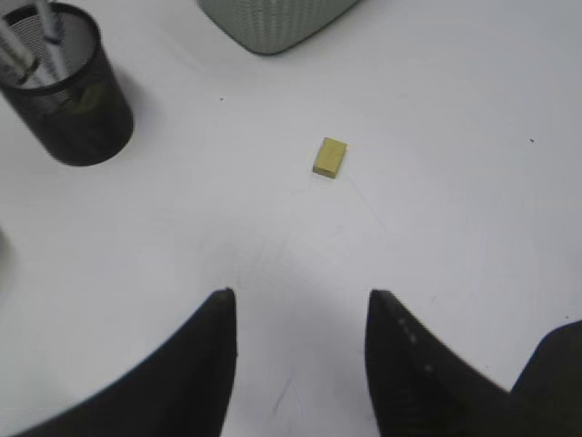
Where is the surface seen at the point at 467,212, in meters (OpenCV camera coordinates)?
(0.149, 0.009, 0.379)

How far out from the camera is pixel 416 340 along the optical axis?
0.090 m

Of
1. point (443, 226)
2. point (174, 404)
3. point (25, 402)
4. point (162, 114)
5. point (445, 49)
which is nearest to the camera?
point (174, 404)

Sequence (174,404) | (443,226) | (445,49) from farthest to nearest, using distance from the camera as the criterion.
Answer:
(445,49)
(443,226)
(174,404)

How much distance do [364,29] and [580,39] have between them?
0.225 m

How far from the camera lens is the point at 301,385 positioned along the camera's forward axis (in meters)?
0.318

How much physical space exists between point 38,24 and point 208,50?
0.152 meters

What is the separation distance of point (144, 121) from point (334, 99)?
0.576 ft

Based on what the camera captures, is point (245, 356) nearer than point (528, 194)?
Yes

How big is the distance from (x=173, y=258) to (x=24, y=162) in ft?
0.515

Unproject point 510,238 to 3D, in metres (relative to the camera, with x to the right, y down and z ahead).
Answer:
(0.181, 0.030, 0.372)

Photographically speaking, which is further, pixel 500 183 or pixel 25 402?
pixel 500 183

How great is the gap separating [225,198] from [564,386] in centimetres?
28.9

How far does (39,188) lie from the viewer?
14.67 inches

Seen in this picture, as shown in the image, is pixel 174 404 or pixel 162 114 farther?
pixel 162 114

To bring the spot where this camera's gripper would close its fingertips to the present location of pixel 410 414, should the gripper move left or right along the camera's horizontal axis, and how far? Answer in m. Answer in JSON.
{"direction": "right", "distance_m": 0.019}

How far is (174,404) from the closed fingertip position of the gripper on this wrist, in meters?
0.055

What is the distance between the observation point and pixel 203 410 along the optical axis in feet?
0.276

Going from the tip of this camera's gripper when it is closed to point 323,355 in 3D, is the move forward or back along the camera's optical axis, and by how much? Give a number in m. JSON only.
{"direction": "forward", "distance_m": 0.207}

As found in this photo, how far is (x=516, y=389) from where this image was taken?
324 mm

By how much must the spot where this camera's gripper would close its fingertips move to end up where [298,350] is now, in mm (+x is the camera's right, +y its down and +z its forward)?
(3, 73, 208)

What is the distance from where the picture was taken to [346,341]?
33.2 cm

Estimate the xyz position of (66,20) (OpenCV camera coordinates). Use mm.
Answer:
(-165, -134, 333)

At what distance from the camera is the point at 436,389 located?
7.4 centimetres

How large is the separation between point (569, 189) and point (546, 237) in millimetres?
54

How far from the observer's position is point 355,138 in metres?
0.406

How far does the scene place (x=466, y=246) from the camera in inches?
14.45
